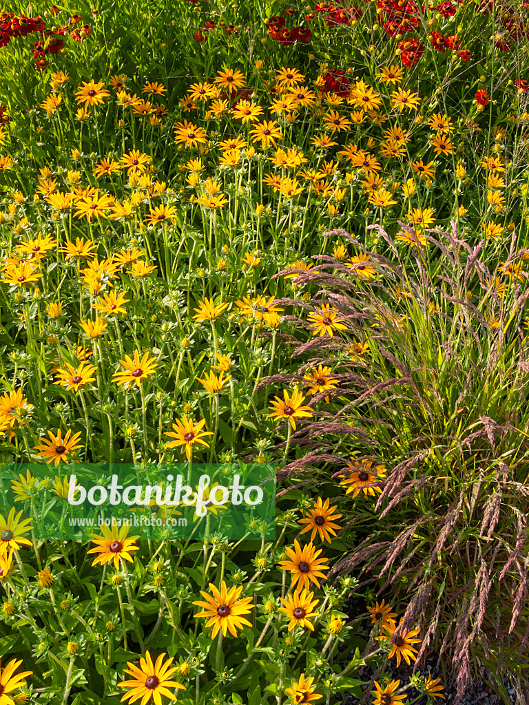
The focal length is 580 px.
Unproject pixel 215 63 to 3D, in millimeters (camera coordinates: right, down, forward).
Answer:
(-379, -2225, 4473)

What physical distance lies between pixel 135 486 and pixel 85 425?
0.46 meters

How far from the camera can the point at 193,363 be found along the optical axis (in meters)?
2.73

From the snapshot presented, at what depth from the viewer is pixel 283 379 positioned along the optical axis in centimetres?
212

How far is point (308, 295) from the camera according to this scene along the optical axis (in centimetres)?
277

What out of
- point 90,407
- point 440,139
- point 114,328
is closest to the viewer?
point 90,407

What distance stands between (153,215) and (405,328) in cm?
136

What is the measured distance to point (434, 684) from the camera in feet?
6.88

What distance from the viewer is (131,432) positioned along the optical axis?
2098 millimetres

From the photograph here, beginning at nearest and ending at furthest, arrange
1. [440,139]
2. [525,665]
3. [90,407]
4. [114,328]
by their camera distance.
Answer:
[525,665]
[90,407]
[114,328]
[440,139]

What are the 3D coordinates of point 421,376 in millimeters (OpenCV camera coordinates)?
(649, 101, 2395)

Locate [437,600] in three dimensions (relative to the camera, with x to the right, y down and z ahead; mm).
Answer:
(606, 870, 2041)

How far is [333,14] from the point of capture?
176 inches

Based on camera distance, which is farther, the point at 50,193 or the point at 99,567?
the point at 50,193

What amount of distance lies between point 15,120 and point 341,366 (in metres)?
2.90

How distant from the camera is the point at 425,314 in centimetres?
227

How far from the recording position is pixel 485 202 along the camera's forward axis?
141 inches

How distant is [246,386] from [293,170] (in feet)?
5.62

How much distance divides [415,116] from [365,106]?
565mm

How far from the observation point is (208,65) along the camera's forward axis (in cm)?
409

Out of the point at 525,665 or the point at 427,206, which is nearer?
the point at 525,665

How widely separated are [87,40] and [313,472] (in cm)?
338

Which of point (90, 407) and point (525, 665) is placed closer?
point (525, 665)
